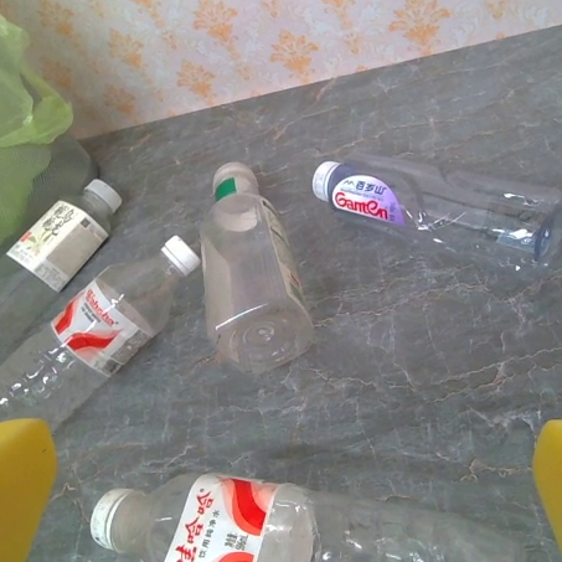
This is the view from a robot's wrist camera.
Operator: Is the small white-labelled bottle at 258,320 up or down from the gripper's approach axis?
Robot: Down.
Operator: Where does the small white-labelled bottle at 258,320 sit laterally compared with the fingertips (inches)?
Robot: 0.8 inches to the left.
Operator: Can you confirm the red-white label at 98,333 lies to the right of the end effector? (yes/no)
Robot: No.
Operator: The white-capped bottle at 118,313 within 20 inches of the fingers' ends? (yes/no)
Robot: Yes.
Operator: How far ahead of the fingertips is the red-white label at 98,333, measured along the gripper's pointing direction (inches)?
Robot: 9.3 inches.
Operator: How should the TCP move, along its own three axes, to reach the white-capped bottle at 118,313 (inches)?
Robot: 5.3 inches to the left / 5.0 inches down / 9.7 inches forward.
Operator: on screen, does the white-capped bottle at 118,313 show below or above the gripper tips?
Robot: Above.
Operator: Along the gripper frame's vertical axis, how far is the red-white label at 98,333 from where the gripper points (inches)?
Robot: 5.4 inches down.
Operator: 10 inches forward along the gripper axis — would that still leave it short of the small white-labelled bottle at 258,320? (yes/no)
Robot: No.
